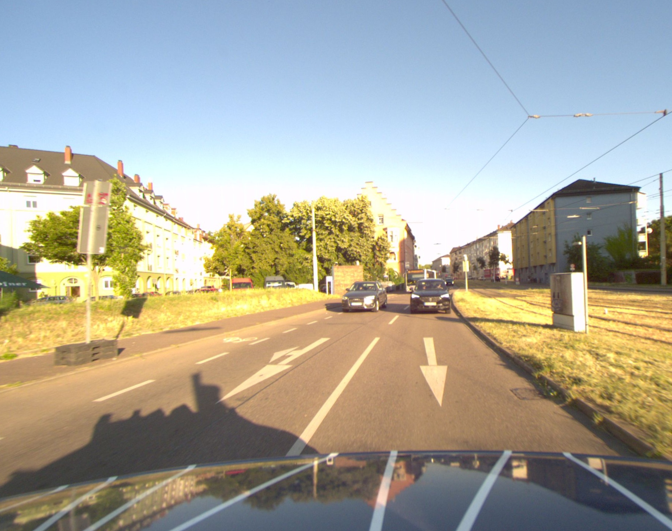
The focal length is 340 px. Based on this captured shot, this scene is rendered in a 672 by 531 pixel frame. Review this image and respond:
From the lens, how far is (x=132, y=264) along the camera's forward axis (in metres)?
17.4

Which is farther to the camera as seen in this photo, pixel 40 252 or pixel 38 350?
pixel 40 252

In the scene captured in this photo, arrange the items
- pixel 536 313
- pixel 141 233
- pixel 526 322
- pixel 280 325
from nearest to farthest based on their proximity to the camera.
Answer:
1. pixel 526 322
2. pixel 280 325
3. pixel 536 313
4. pixel 141 233

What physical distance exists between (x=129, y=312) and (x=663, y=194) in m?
44.0

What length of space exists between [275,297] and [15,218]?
4188 cm

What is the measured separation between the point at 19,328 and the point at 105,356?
149 inches

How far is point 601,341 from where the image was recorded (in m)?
7.50

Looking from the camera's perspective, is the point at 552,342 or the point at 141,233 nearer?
the point at 552,342

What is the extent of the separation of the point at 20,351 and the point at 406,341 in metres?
8.73

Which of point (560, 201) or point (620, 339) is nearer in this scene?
point (620, 339)

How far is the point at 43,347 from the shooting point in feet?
29.3

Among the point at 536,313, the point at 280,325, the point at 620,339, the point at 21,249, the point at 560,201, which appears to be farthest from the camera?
the point at 560,201

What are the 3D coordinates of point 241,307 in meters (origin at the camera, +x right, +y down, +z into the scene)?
(-4.41, 2.11, 17.48)

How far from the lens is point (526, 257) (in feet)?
234

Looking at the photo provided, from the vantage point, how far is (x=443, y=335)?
987 cm

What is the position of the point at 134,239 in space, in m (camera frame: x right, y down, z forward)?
(-8.92, -1.12, 17.43)

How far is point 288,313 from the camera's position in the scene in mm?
17187

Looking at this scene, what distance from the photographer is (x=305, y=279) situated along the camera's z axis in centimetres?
5141

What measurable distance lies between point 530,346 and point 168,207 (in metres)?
68.8

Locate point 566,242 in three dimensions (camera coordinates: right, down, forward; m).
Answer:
(37.22, -3.74, 48.77)

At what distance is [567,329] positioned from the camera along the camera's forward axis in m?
7.85

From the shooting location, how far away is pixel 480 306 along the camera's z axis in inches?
721

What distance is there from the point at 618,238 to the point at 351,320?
57636 mm
